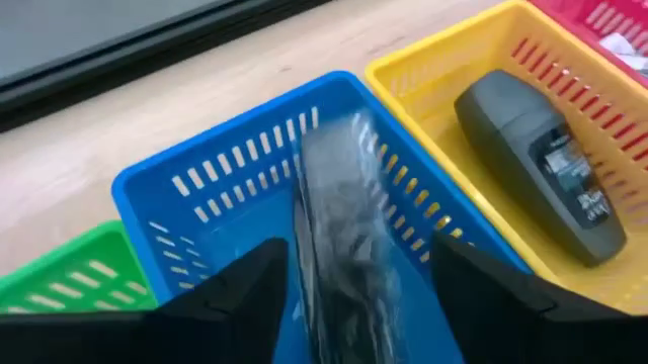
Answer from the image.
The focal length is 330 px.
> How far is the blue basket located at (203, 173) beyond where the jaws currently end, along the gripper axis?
That'd be 0.041 m.
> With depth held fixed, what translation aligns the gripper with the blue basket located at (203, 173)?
Correction is 0.065 m to the left and 0.011 m up.
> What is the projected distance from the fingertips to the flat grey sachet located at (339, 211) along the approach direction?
It's 0.027 m.
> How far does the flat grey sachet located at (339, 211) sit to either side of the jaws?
It's 0.005 m to the left.
